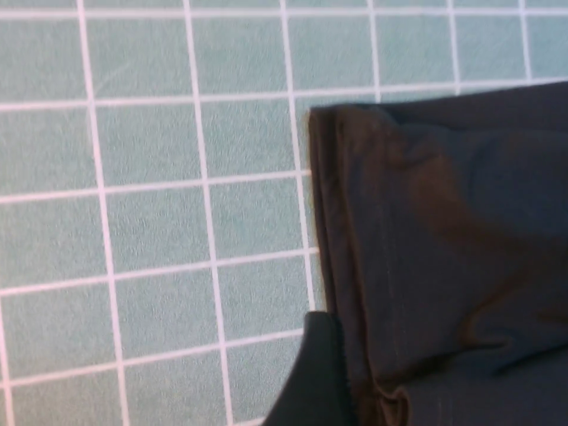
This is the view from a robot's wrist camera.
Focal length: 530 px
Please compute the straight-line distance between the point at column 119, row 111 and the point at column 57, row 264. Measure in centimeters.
7.4 cm
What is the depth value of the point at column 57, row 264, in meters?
0.233 m
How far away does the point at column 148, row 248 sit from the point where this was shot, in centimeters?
24.5 cm
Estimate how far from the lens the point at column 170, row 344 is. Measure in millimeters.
247 mm
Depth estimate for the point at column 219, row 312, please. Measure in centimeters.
25.3 cm
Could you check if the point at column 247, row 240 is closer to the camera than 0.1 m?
no
